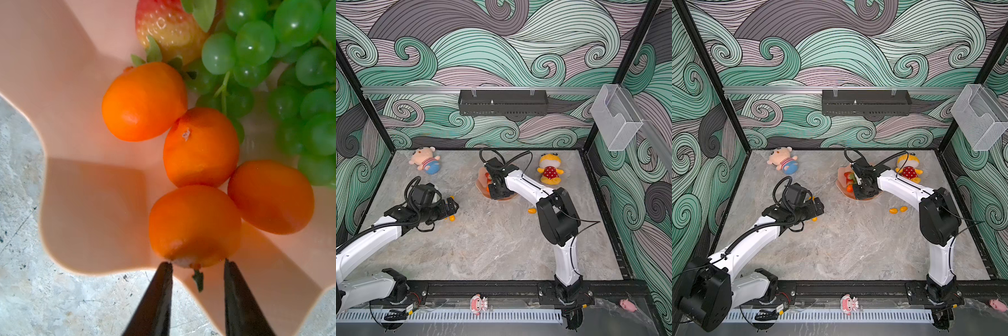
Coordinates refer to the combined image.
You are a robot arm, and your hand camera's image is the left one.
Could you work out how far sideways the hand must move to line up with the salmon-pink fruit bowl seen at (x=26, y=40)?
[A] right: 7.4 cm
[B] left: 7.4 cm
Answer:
B
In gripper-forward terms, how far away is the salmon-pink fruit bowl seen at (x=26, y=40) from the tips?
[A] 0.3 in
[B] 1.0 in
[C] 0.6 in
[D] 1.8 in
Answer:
D
